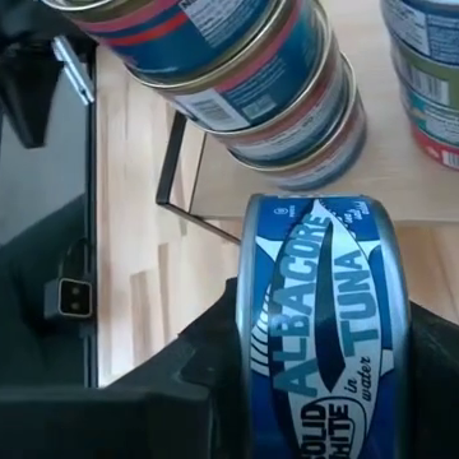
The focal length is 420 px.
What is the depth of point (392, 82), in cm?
26.3
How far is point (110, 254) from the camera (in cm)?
53.0
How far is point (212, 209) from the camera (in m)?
0.292
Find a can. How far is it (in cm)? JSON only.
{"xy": [323, 304], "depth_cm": 8.4}
